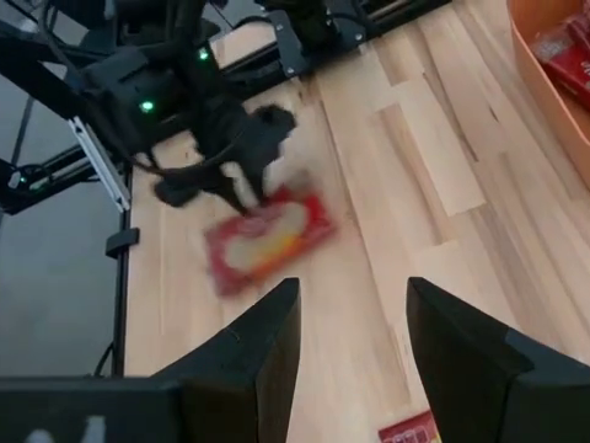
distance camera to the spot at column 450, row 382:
76 mm
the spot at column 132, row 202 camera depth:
643 mm
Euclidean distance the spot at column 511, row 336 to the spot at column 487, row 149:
414 mm
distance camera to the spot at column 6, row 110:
2968 mm
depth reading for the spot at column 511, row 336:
68 mm
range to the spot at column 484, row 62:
479 mm
